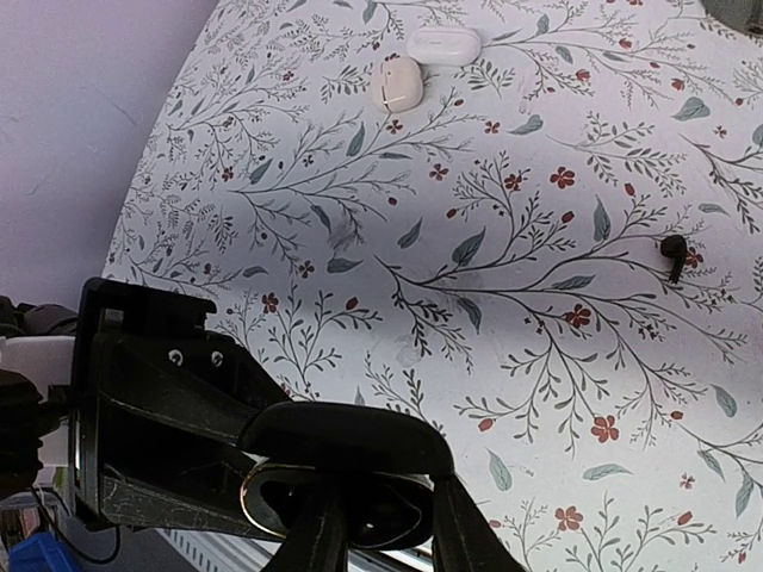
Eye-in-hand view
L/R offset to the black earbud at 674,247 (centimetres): right by 18
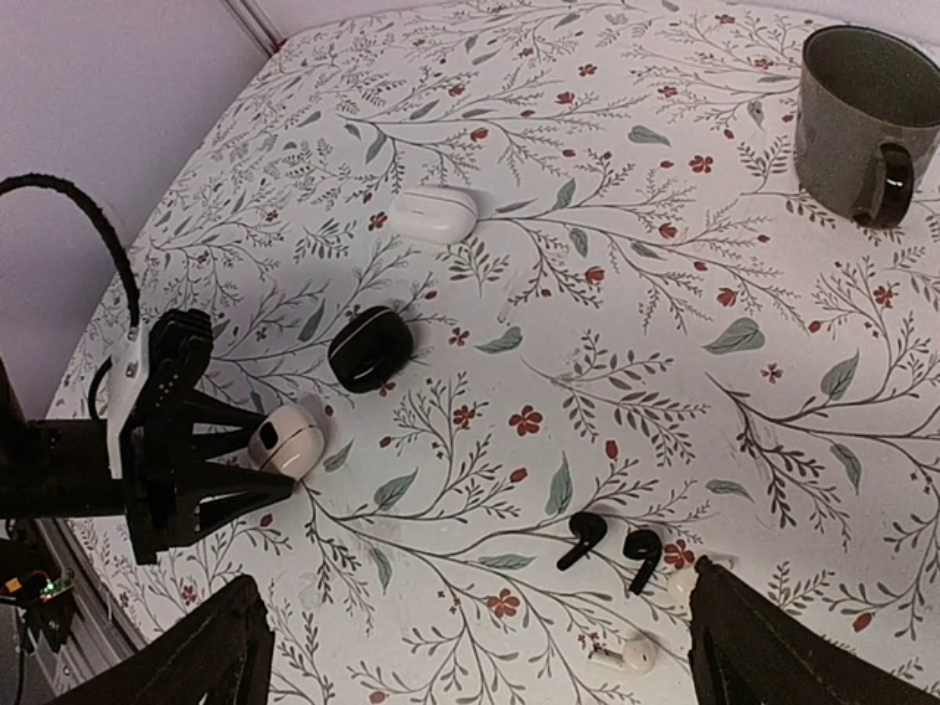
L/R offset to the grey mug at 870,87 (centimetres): right by 24
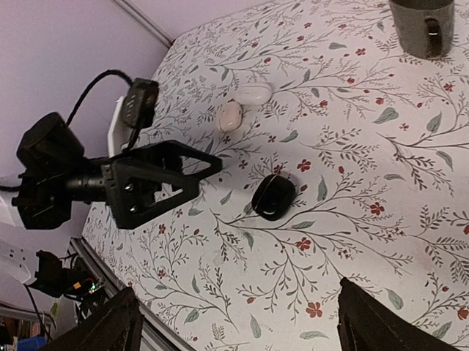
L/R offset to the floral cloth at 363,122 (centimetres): right by 16
